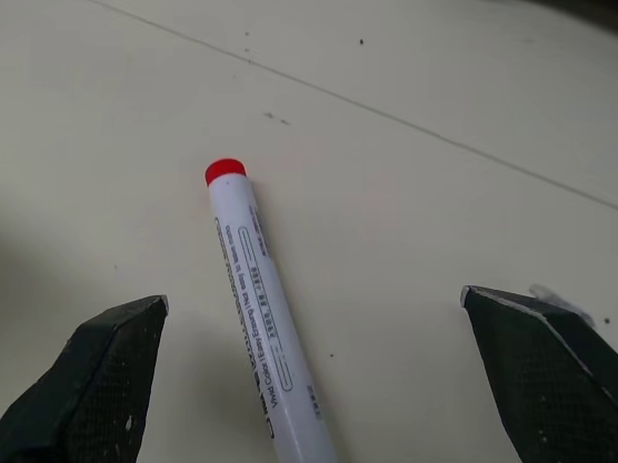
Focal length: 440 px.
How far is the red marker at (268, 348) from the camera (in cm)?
12.1
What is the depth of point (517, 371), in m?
0.08
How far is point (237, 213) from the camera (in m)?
0.14
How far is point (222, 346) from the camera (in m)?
0.13
